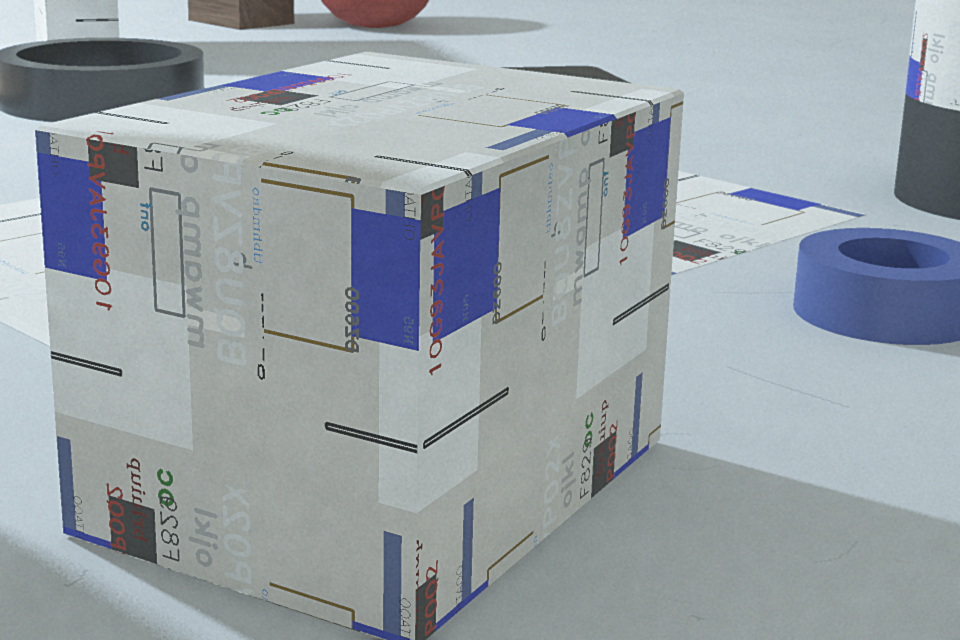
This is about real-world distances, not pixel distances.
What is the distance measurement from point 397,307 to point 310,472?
3.8 cm

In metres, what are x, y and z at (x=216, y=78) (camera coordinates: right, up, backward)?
(-0.138, 0.126, -0.795)

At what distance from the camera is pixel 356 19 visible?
959 mm

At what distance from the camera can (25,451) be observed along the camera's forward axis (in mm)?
344

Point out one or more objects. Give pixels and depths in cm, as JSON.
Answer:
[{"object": "box", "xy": [356, 324], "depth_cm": 25.4}]

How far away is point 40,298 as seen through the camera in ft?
1.463

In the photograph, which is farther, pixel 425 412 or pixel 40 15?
pixel 40 15

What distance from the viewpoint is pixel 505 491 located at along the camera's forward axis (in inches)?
11.34

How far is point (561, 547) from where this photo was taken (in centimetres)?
30.7

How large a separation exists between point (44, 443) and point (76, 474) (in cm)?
5.4

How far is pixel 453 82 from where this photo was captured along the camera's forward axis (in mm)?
331

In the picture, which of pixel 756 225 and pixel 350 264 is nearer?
pixel 350 264

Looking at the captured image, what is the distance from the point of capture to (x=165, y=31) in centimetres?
94.4

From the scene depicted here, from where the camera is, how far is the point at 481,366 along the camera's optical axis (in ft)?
0.885

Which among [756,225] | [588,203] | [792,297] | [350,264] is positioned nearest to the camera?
[350,264]

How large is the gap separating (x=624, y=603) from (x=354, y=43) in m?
0.677

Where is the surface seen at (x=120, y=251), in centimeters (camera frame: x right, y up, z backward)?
(-6.5, 1.2, -27.6)

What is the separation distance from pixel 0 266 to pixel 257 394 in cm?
23.5
